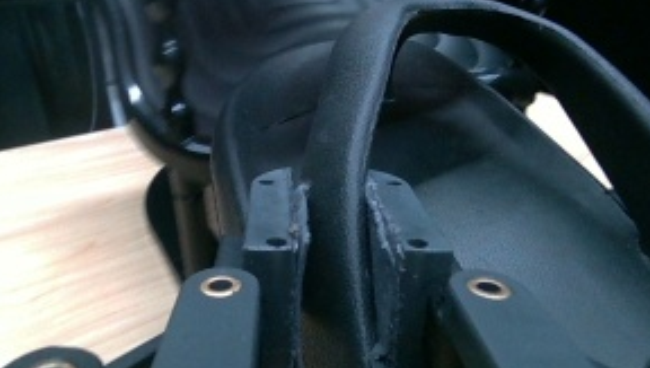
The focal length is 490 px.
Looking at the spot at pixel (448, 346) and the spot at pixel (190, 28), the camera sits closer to the spot at pixel (448, 346).
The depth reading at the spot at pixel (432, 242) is three inches.
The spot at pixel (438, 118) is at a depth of nine inches.
